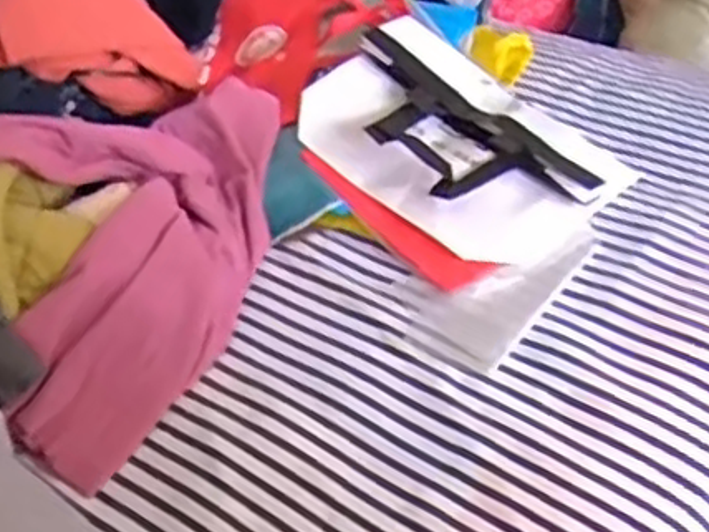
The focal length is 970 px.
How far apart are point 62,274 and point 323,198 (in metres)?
0.292

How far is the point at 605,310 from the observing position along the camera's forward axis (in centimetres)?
88.9

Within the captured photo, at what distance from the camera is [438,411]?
82.5 cm

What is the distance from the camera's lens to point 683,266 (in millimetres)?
925

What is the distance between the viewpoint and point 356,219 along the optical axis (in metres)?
1.012

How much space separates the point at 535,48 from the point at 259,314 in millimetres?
520

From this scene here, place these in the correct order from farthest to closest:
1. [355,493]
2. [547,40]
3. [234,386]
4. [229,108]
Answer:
[547,40], [229,108], [234,386], [355,493]

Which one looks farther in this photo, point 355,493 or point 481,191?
point 481,191

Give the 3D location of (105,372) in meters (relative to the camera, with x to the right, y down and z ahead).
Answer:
(-0.214, 0.091, 0.850)

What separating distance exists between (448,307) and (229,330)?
0.681 feet

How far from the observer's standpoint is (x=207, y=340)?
0.902 meters

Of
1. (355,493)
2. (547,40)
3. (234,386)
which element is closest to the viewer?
(355,493)

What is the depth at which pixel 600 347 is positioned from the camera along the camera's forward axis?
86.2 centimetres

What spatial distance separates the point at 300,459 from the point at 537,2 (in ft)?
4.873

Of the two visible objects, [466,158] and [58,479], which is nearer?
[58,479]

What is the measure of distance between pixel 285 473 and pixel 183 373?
0.147 meters

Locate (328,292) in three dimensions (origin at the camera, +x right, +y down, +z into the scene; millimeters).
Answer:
(-24, 26, 957)

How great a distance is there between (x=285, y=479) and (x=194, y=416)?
0.114m

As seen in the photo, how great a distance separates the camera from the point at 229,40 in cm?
128.1

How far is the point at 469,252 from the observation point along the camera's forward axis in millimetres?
963

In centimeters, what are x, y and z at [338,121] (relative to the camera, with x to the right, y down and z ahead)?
(-1.7, -16.0, 107.9)

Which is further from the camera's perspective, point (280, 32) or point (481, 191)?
point (280, 32)

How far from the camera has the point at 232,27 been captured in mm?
1288
